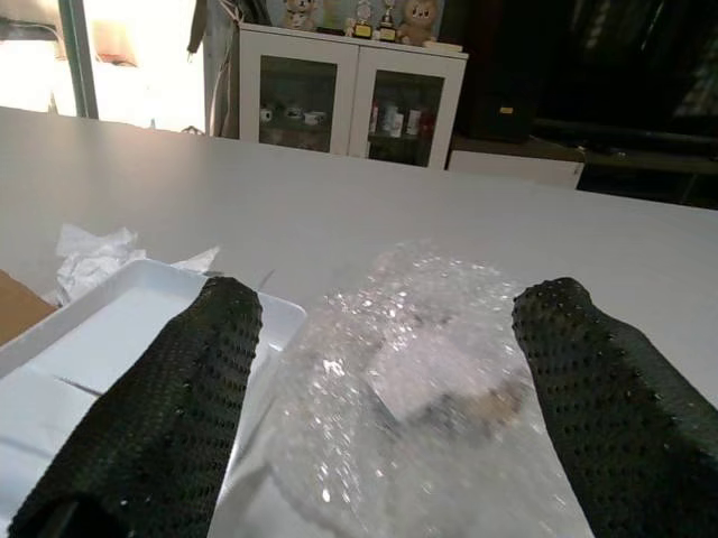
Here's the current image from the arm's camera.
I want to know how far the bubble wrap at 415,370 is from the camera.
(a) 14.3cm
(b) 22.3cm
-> b
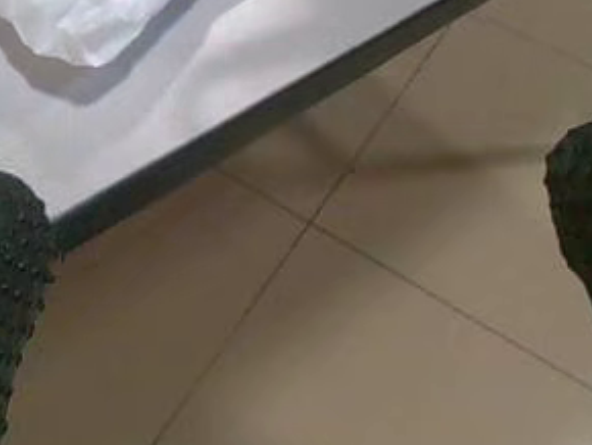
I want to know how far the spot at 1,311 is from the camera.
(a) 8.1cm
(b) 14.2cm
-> a
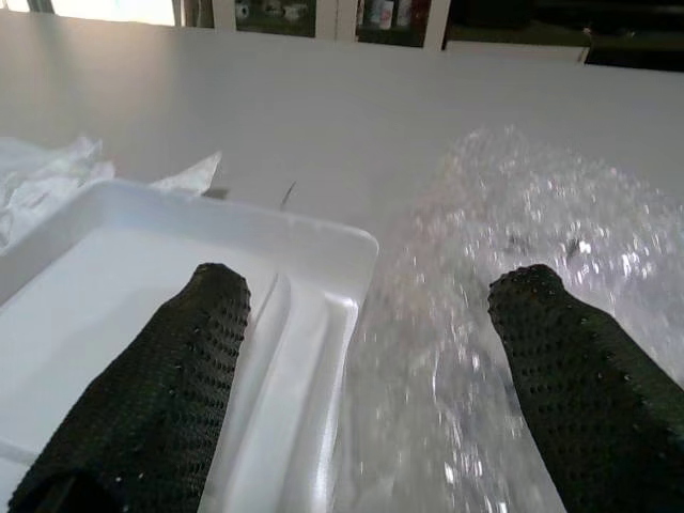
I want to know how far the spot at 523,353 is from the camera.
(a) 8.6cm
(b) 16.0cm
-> a
